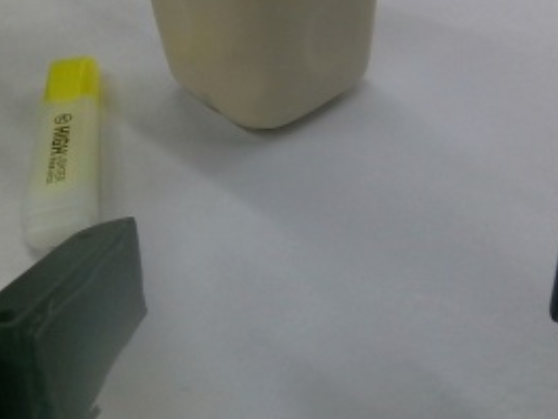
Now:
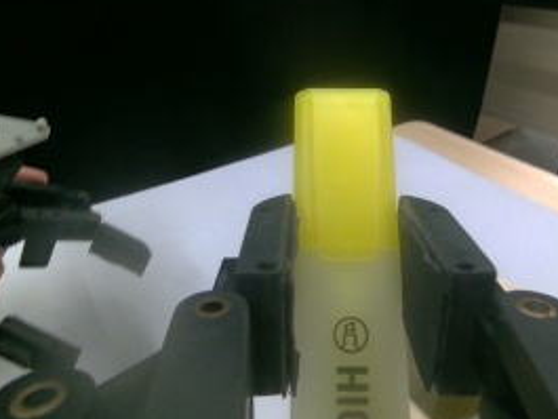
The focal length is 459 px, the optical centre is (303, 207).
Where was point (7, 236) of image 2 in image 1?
out of view
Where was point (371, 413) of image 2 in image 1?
moved
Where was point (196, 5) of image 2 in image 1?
out of view
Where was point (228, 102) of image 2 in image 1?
out of view
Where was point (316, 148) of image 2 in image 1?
moved
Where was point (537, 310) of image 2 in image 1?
on the gripper
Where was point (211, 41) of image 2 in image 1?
out of view
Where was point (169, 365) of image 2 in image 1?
on the gripper
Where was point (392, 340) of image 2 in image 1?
moved
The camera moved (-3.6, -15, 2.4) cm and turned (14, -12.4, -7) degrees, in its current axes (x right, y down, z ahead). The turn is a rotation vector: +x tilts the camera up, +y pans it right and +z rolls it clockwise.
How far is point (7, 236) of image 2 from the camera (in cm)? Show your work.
In image 1: out of view, so can't triangulate
Depth ≈ 26.5 cm
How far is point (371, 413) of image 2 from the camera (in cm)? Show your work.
In image 1: it moved, so can't triangulate
Depth ≈ 7.6 cm
